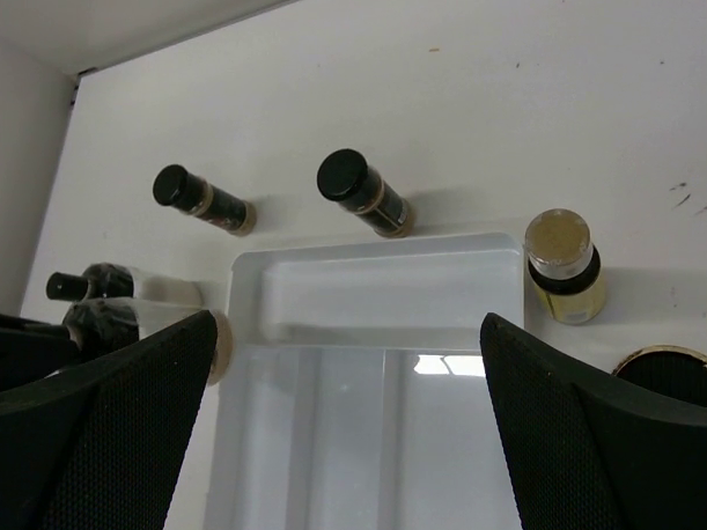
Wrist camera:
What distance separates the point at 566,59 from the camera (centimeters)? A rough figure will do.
About 38 cm.
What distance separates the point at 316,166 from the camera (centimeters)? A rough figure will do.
About 47 cm.
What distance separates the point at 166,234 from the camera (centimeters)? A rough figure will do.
About 56 cm.
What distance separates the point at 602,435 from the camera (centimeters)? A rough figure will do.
About 7 cm.
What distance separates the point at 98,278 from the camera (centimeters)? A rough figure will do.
About 42 cm.
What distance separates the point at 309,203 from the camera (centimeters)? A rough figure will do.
About 47 cm.
